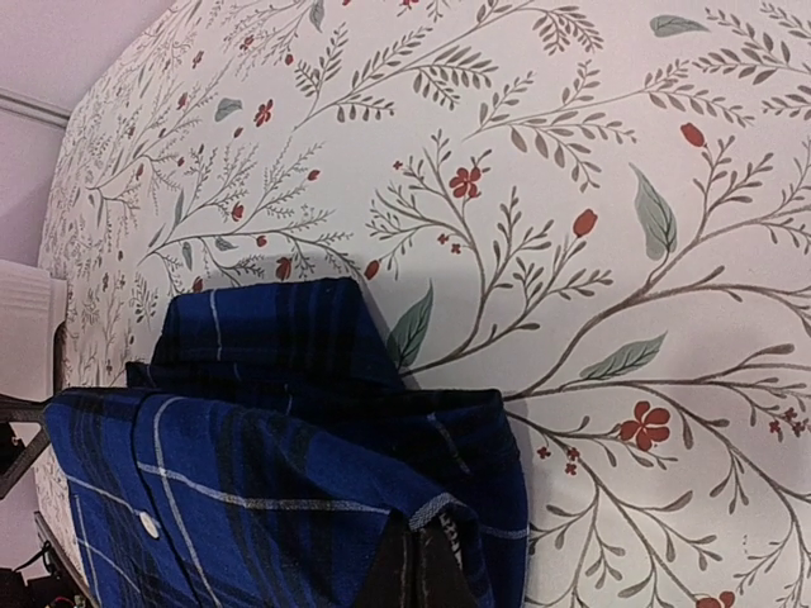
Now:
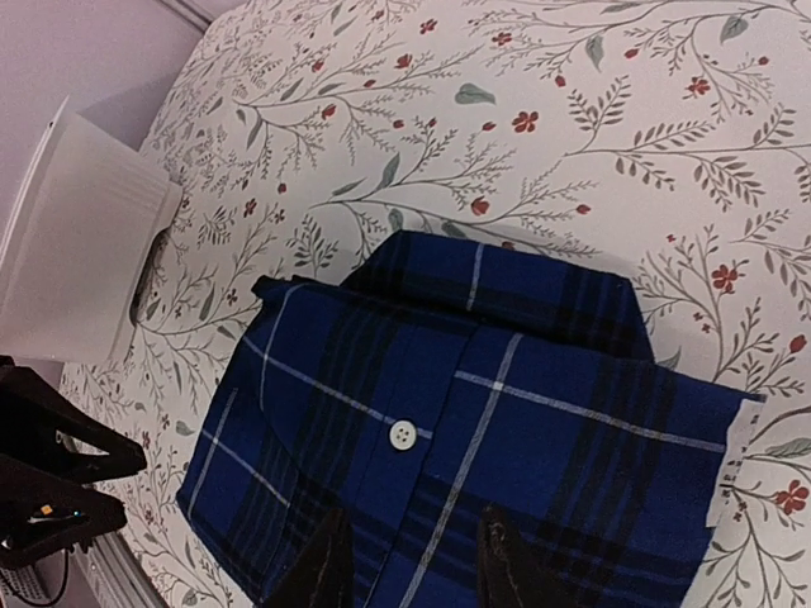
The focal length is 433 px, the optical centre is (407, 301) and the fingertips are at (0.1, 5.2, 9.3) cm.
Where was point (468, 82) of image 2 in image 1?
[223, 98]
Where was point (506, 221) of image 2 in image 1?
[256, 216]
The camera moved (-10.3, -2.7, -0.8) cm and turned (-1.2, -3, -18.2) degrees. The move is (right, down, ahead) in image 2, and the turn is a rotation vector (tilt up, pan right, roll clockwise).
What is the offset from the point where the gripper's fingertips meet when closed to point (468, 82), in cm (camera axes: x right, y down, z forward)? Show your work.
Match in image 1: (223, 98)
Lens distortion: too large to triangulate
Depth ≈ 26.3 cm
Right of the camera ≈ 4.0 cm
Down from the camera ≈ -14.7 cm
Offset = (right, down, depth) − fingertips = (4.0, -14.7, 26.3) − (0.1, 5.2, 9.3) = (3.9, -19.9, 17.0) cm
Between the fingers? no
